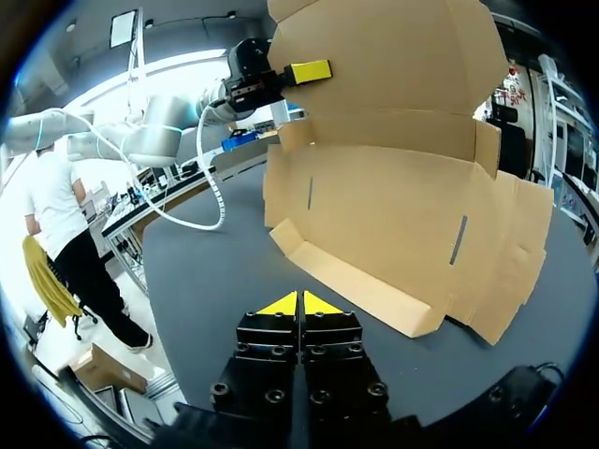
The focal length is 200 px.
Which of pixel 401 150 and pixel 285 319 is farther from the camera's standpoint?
pixel 401 150

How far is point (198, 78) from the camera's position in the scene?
2.318 m

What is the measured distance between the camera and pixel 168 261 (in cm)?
31.5

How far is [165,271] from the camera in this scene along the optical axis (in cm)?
28.8

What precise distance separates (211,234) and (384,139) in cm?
34.9

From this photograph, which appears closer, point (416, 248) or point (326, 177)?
point (416, 248)

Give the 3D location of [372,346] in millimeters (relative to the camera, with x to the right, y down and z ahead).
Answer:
(62, 106, 140)

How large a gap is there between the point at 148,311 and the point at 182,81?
129.91 inches

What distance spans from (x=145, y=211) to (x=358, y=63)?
1354 mm

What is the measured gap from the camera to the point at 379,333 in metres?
0.150

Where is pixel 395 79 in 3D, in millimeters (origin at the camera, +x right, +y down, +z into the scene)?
(83, -129, 124)

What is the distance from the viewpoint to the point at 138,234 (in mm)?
1100

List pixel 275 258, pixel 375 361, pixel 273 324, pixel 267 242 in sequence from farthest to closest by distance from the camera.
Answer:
pixel 267 242 > pixel 275 258 > pixel 375 361 > pixel 273 324

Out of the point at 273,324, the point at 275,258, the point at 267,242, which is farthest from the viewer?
the point at 267,242

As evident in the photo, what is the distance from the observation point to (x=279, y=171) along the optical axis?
0.953 ft

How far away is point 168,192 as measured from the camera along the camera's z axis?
108.3cm

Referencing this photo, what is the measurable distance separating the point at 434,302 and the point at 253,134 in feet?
7.973

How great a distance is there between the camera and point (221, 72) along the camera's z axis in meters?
2.546

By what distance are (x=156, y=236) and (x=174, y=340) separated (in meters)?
0.373

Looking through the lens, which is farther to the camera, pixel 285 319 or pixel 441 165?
pixel 441 165

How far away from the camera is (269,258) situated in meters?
0.275

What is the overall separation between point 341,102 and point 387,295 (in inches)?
8.33

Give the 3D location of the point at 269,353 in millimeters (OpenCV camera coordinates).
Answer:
(-13, 51, 65)
